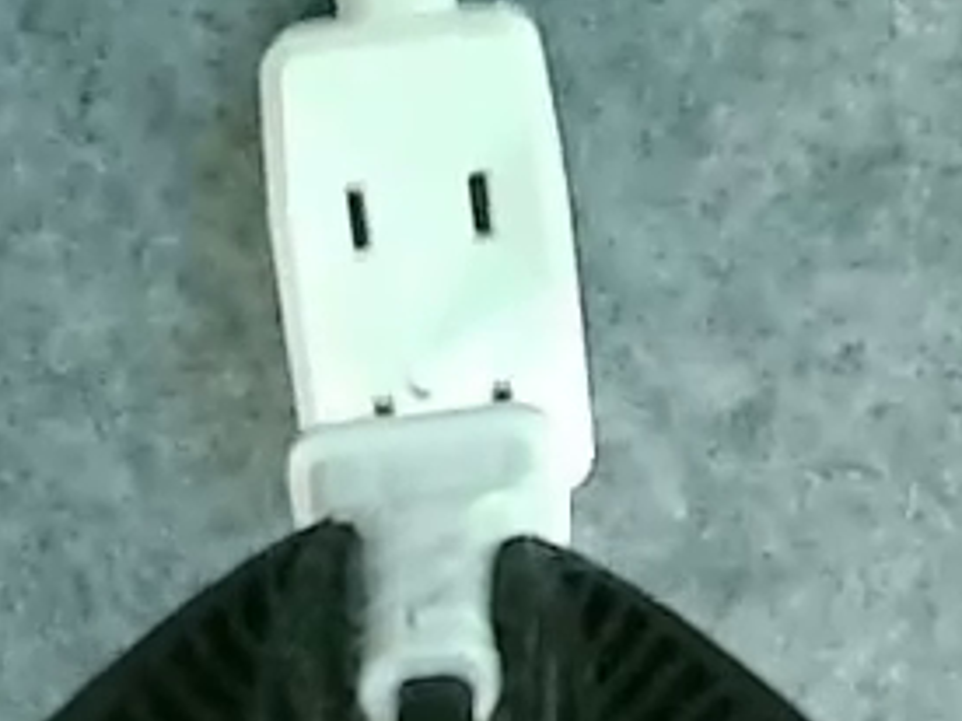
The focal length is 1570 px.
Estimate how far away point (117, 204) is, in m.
0.17
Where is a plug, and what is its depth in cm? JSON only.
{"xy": [418, 176], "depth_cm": 15.0}
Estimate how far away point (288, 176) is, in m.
0.15
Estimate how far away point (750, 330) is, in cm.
17.6
